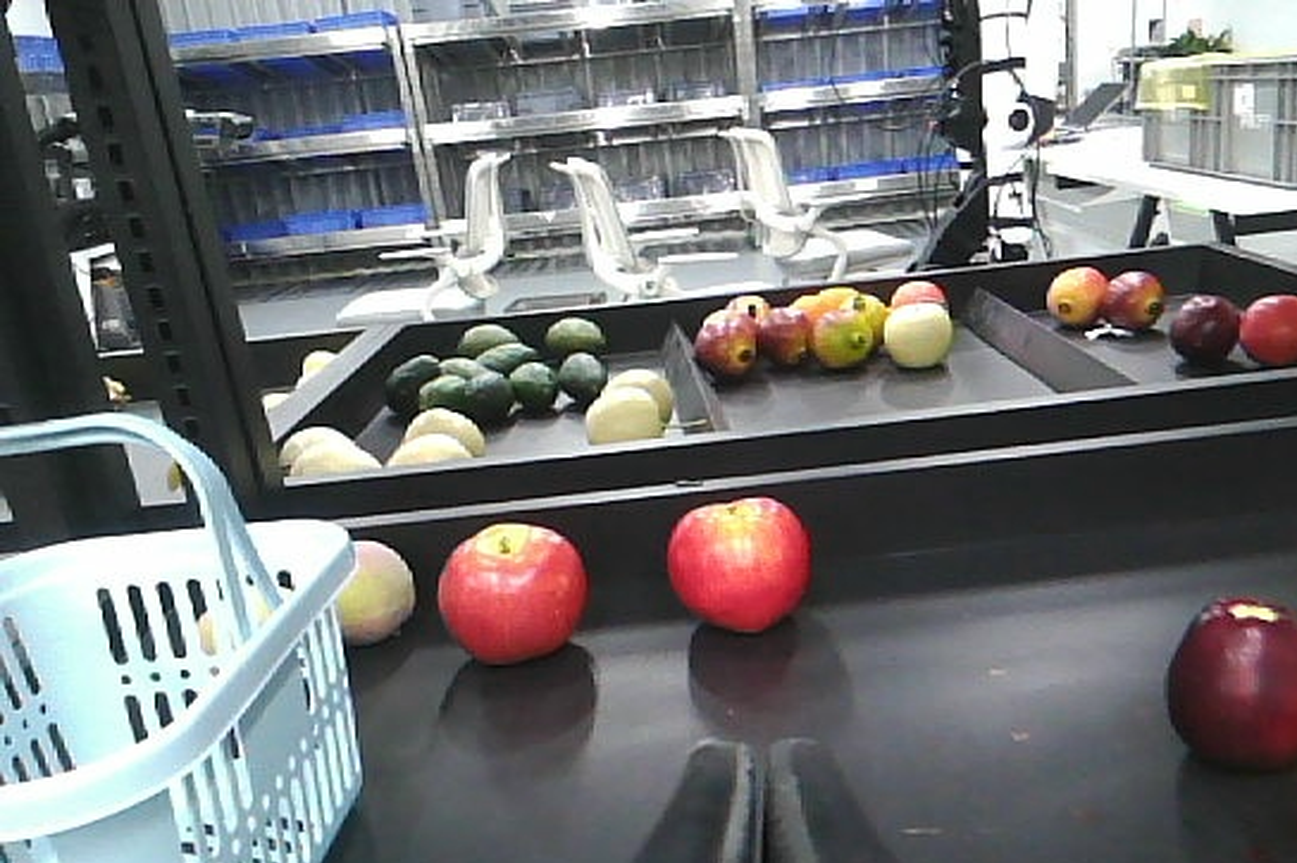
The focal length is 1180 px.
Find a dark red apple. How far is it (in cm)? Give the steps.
Pixel: (1248, 680)
Endpoints: (1246, 599), (1246, 768)
Span in the image = 768 - 599 = 169 px
True span ~ 8.4 cm
Distance from the camera = focal length * true span / span in the image = 1180 * 8.4 / 169 = 58.7 cm
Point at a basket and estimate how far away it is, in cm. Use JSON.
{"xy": [182, 756], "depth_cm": 42.9}
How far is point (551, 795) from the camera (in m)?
0.650
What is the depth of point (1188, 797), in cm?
58.9
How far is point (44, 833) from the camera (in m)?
0.398
